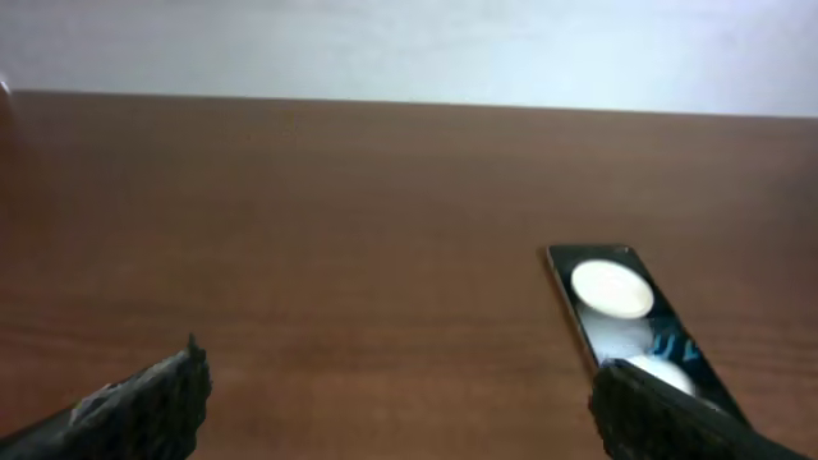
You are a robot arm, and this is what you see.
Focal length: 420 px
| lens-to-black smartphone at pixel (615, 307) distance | 0.29 m |
